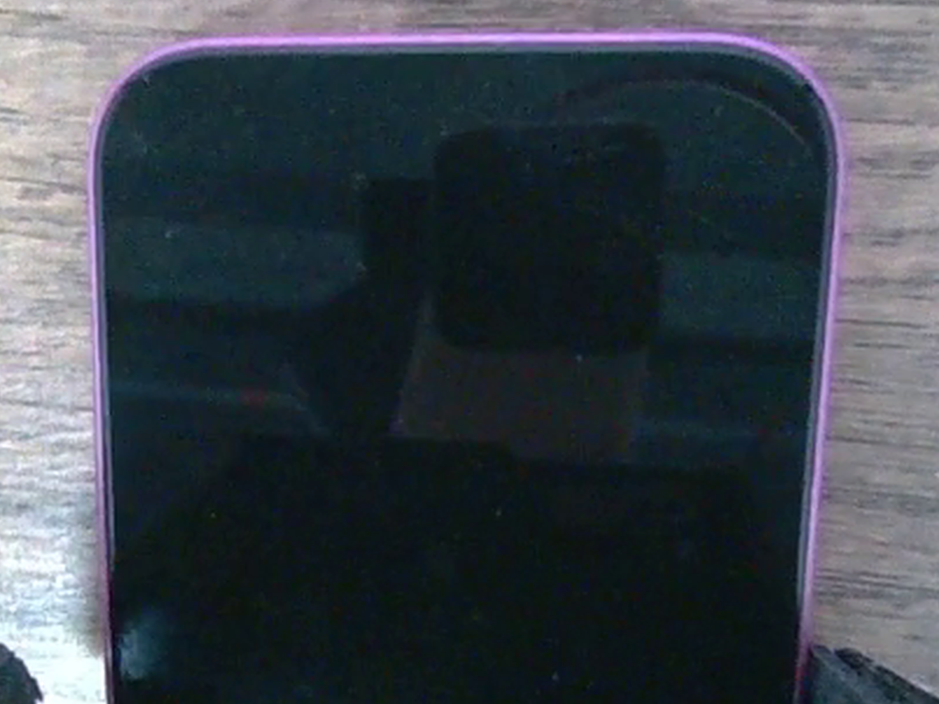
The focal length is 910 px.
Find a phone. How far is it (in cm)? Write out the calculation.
Pixel: (467, 308)
Edge pixels: (99, 484), (819, 484)
Span in the image = 819 − 99 = 720 px
Real span ≈ 7.3 cm
Distance = focal length × real span / span in the image = 910 × 7.3 / 720 = 9.2 cm
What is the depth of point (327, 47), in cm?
8.6
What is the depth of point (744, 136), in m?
0.082
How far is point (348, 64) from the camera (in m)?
0.085
